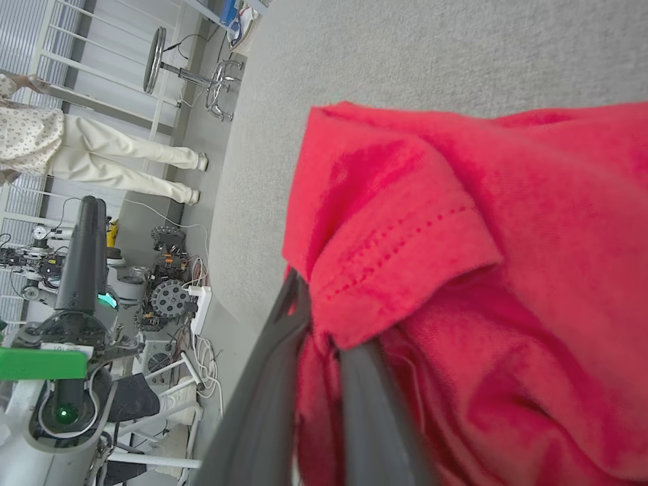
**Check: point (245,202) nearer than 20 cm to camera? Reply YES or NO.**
NO

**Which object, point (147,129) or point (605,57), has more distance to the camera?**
That would be point (147,129).

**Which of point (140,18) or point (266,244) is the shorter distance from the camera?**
The nearer one is point (266,244).

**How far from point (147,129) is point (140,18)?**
My estimate is 94.5 cm.

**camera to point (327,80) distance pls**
About 28.7 cm from the camera.

